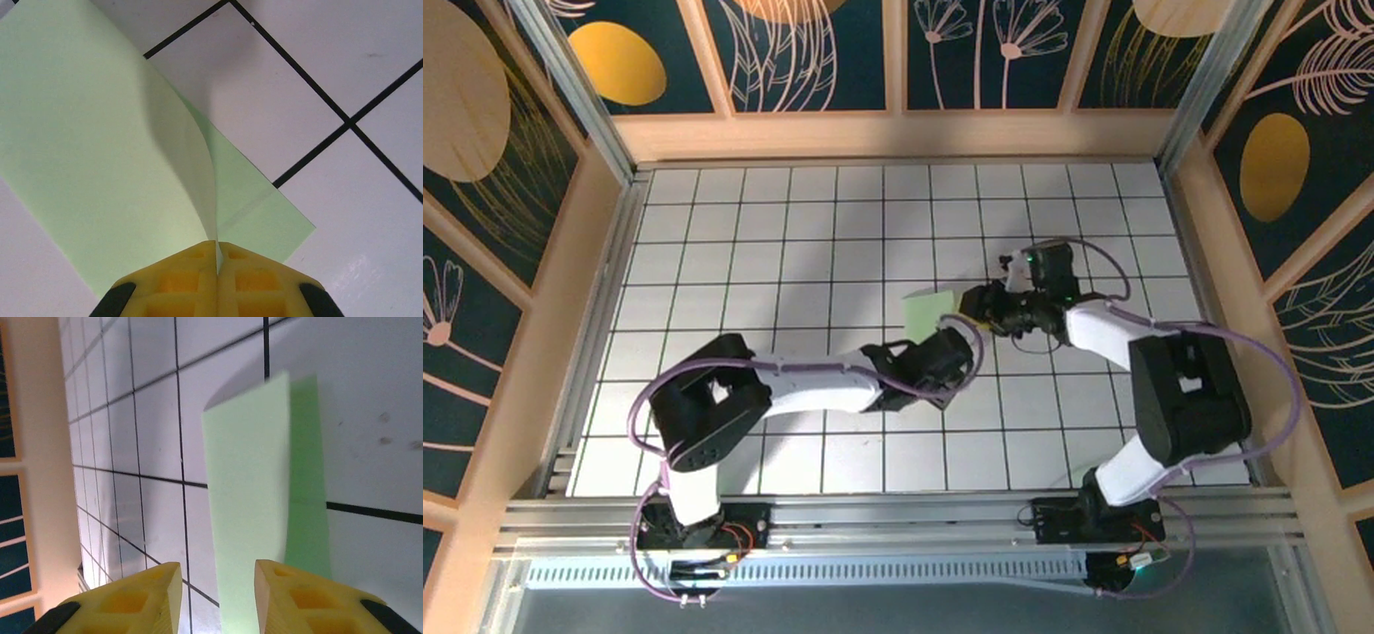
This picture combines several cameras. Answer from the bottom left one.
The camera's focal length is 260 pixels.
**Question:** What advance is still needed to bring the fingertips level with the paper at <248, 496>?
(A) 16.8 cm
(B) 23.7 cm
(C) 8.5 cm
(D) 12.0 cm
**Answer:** C

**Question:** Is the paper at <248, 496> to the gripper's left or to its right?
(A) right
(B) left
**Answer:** A

